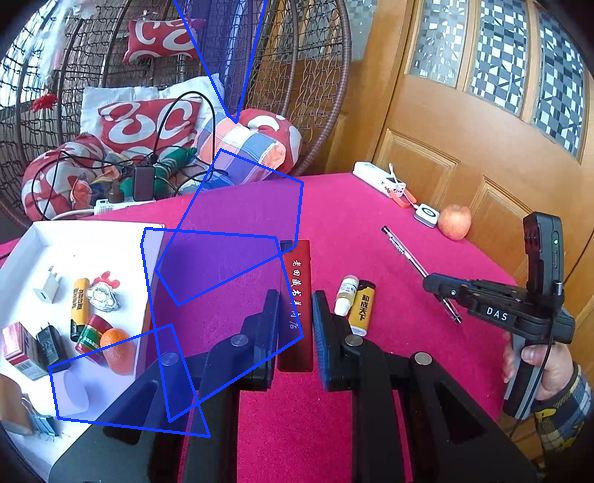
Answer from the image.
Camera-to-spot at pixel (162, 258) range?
I'd say 239 millimetres.

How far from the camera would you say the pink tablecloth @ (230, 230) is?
326 millimetres, roughly.

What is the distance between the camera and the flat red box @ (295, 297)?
Depth: 120 millimetres.

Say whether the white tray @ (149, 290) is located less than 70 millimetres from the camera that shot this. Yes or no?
No

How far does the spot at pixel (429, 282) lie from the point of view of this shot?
The camera is 213 millimetres from the spot at pixel (429, 282).

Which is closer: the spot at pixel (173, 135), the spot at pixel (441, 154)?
The closer one is the spot at pixel (441, 154).

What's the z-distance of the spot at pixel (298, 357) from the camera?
Roughly 101 millimetres from the viewpoint.

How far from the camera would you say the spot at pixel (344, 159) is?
Around 710 millimetres.

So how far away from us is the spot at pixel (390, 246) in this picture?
The camera is 375 millimetres from the spot at pixel (390, 246).

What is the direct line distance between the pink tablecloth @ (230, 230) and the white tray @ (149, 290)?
Straight line: 170 millimetres.

